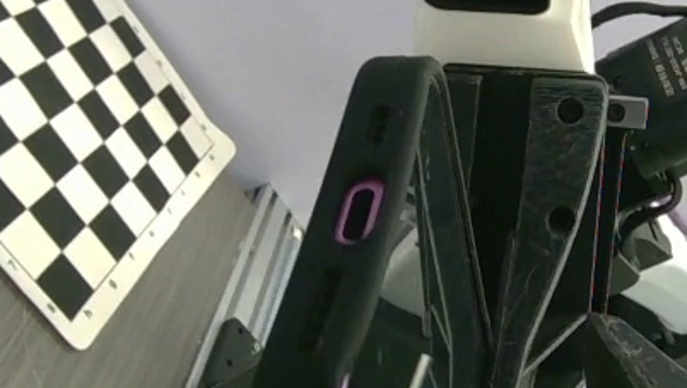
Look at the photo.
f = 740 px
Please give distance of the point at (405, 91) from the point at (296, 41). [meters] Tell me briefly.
distance from the point at (405, 91) to the point at (296, 41) is roughly 0.683 m
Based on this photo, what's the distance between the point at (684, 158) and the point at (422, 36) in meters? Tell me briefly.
The estimated distance from the point at (422, 36) to the point at (684, 158) is 0.128 m.
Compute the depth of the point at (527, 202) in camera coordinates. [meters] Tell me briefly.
The point at (527, 202) is at a depth of 0.207 m.
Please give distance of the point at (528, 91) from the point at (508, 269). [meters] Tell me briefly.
Measured in 3D, the distance from the point at (528, 91) to the point at (508, 269) is 0.057 m.
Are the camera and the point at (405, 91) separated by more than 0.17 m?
no
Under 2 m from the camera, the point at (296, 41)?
yes
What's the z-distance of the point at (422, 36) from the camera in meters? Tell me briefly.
In camera coordinates, the point at (422, 36) has a depth of 0.245 m.
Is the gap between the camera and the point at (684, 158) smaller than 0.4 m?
yes
